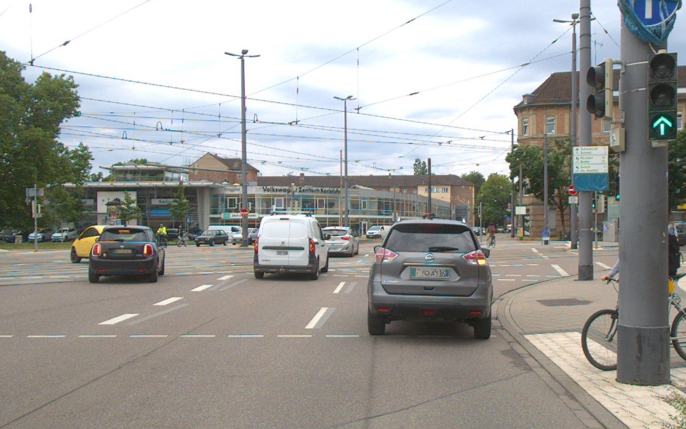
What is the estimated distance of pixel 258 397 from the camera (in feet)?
22.2

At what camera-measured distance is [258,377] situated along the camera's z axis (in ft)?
25.3

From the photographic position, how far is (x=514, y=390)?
7.17 meters

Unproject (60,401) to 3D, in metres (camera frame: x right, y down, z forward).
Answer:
(-2.50, 1.58, 6.58)

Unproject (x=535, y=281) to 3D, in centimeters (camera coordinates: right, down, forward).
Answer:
(563, 188, 2113)

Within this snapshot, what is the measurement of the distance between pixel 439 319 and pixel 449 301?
317mm

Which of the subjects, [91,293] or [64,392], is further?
[91,293]

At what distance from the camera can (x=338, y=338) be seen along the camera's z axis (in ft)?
34.4

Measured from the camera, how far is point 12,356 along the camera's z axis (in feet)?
29.1

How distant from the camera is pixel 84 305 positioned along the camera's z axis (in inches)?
573

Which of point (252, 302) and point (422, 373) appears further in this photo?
point (252, 302)

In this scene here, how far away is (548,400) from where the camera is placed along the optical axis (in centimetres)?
674

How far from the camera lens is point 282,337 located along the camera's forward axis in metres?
10.7

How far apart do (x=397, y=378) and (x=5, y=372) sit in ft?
13.7

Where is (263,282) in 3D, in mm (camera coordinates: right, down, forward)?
(-2148, 1766, 19887)

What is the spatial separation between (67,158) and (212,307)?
2662 inches

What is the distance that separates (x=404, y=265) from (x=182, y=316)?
493 cm

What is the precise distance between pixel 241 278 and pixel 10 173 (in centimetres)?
5890

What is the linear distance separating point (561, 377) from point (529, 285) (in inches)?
484

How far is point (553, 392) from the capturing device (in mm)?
7094

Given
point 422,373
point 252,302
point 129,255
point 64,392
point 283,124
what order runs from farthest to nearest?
point 283,124, point 129,255, point 252,302, point 422,373, point 64,392

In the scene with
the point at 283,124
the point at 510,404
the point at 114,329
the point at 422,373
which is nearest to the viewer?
the point at 510,404

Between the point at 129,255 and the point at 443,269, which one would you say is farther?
the point at 129,255
